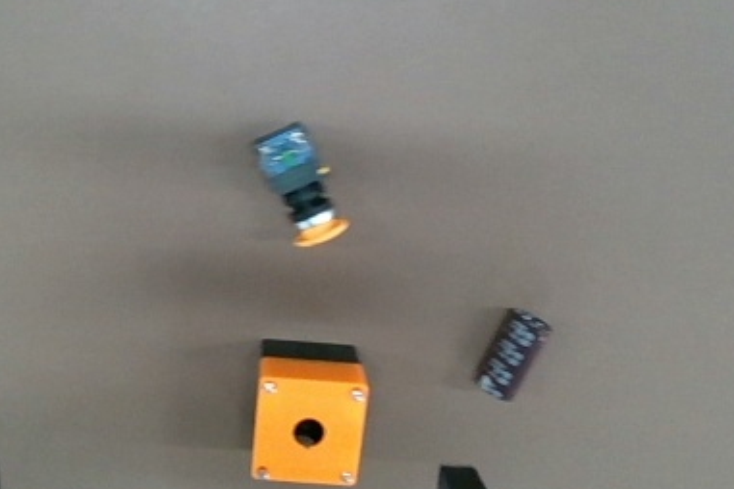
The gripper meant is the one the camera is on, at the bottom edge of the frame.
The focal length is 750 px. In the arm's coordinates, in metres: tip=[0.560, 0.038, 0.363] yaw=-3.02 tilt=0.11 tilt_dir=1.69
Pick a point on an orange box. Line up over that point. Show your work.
Orange box: at (311, 414)
Where the gripper would land: (253, 181)
Error right in the image ≈ 0.037 m
Error up in the image ≈ -0.150 m
Image right, in the arm's axes = (cos(yaw), sin(yaw)) = (cos(-3.02), sin(-3.02)) = (-0.993, -0.121)
Image up, in the arm's axes = (-sin(yaw), cos(yaw)) = (0.121, -0.993)
Move = error right × image right + error up × image up = 0.037 × (-0.993, -0.121) + (-0.150) × (0.121, -0.993) = (-0.055, 0.144) m
Goal = tip + move = (0.560, 0.038) + (-0.055, 0.144) = (0.505, 0.182) m
Length of the move = √((-0.055)² + 0.144²) = 0.154 m
Lined up before moving (within 0.02 m)? 0.154 ≥ 0.02, so no
